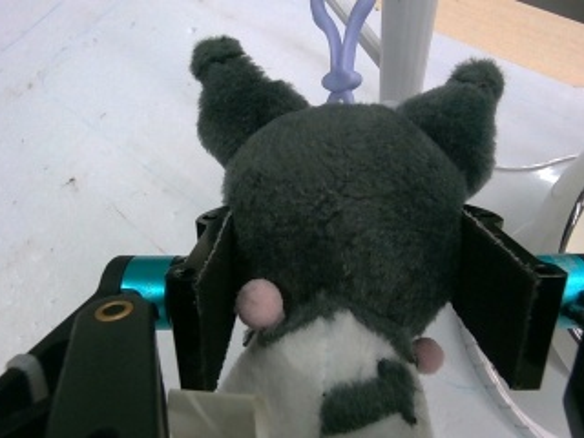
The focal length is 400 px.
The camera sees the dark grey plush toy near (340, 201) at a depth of 73 mm.
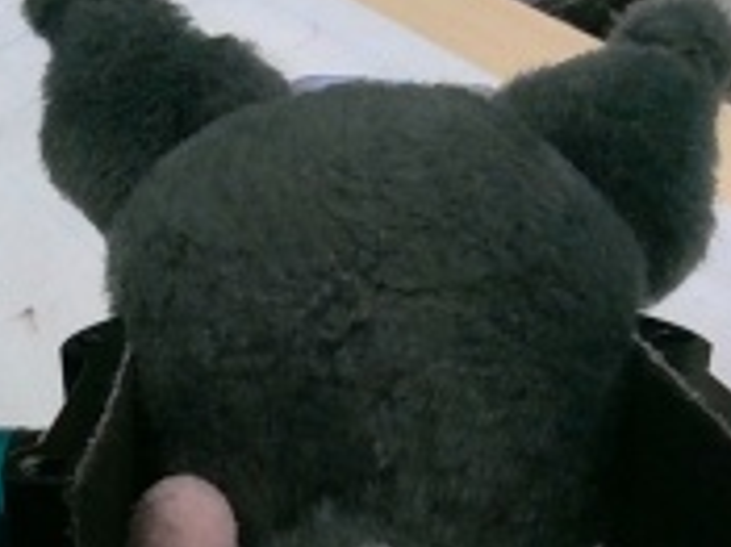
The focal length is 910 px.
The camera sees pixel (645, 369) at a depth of 88 mm.
